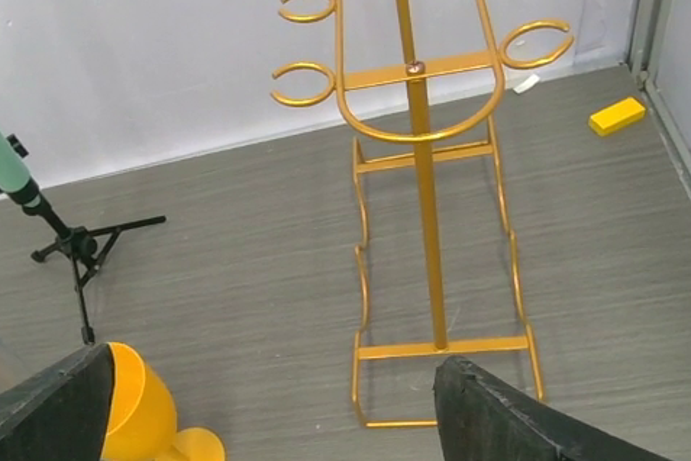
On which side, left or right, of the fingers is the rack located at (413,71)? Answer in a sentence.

With respect to the fingers, the rack located at (413,71) is located on the right.

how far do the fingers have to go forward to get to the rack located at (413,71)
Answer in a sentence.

Along the tool axis, the rack located at (413,71) sits beyond the tool tip by 0.204 m.

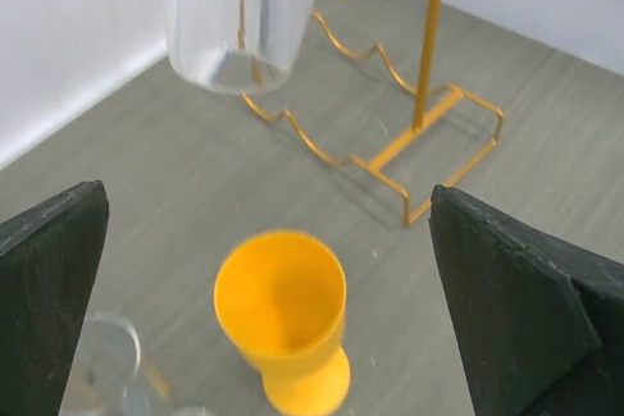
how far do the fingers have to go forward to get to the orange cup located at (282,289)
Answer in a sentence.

Along the tool axis, the orange cup located at (282,289) sits beyond the tool tip by 0.091 m.

